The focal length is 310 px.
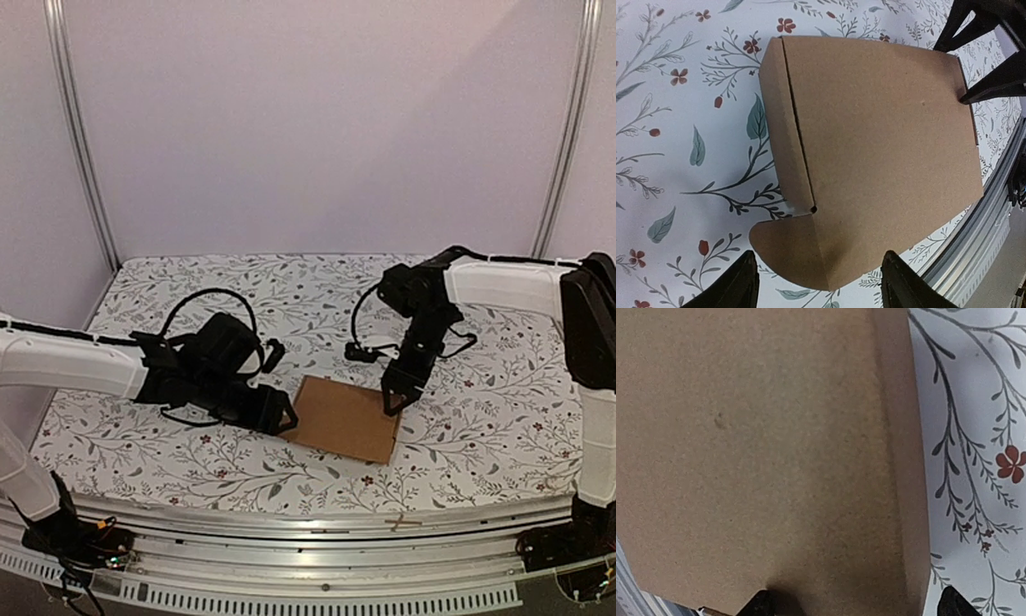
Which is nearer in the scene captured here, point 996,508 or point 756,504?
point 756,504

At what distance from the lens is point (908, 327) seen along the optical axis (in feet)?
0.323

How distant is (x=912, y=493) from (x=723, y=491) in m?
0.055

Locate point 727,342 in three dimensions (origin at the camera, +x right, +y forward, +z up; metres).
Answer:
(-0.024, 0.071, 0.029)

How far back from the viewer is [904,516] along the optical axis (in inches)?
2.92

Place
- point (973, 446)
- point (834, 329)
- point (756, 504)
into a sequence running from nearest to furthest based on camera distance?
point (834, 329)
point (756, 504)
point (973, 446)

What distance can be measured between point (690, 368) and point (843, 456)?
49mm

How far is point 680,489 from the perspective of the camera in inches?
3.80

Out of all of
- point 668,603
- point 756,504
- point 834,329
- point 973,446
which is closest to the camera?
point 834,329

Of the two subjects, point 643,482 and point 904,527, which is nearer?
point 904,527

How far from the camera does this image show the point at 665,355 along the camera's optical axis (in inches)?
3.20

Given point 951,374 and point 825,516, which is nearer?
point 825,516

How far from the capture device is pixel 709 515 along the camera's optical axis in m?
0.094

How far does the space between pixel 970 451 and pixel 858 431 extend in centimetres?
6.2

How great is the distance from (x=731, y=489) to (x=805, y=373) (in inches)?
1.59

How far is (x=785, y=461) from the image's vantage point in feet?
0.246

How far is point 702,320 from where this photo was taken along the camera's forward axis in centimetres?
7.2

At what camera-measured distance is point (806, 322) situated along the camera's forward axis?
6.2 centimetres

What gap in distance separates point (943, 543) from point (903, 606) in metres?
0.054

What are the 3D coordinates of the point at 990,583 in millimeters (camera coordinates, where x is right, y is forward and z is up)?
(76, 119, -57)

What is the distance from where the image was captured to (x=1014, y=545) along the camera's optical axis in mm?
109

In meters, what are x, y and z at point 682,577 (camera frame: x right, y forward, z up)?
(-0.059, 0.117, -0.049)

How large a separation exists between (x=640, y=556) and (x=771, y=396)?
111 millimetres
